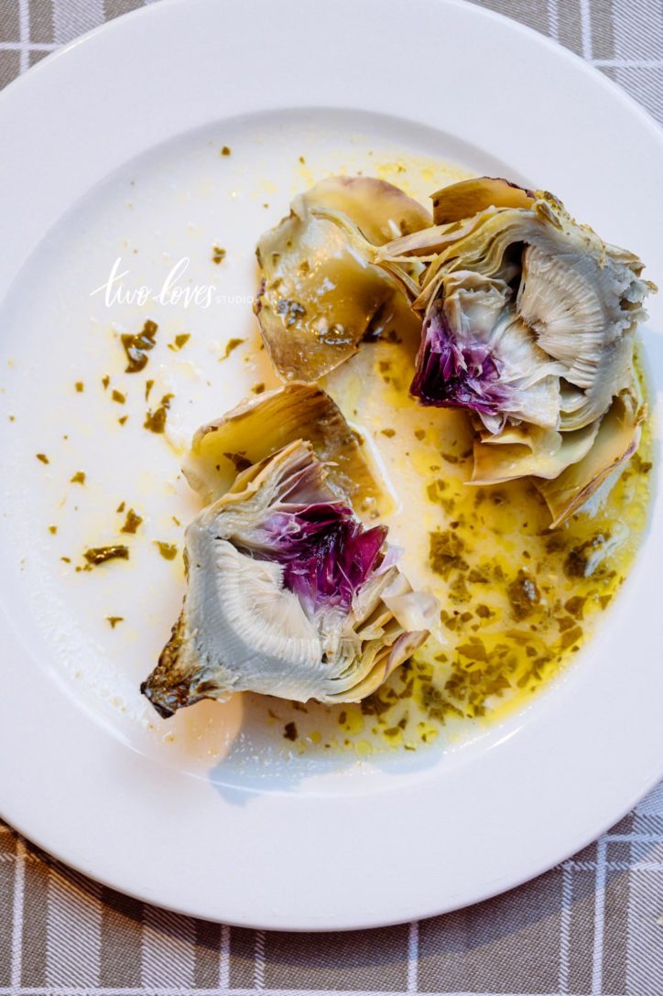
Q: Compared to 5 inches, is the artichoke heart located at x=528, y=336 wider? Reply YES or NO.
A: NO
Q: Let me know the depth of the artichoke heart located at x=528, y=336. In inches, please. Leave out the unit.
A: 14.9
